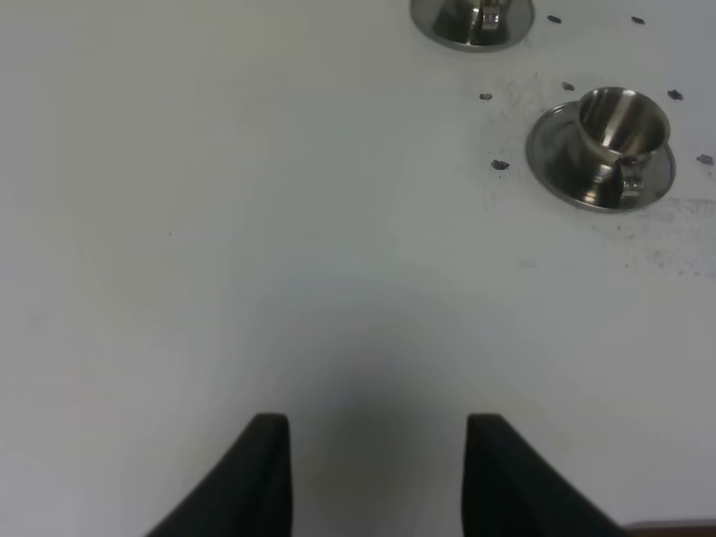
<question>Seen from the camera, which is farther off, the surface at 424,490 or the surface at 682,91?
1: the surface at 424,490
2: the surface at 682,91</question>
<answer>2</answer>
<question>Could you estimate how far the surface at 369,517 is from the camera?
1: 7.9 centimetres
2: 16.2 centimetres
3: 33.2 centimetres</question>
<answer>3</answer>
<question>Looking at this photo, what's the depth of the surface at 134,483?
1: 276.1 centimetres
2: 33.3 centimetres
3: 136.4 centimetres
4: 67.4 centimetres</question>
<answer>2</answer>
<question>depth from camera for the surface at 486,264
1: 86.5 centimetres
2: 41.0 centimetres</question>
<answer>2</answer>
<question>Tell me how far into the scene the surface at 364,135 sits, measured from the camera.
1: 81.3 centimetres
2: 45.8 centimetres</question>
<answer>2</answer>
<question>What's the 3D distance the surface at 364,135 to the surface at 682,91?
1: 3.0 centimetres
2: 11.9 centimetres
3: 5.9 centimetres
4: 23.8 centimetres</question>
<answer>4</answer>
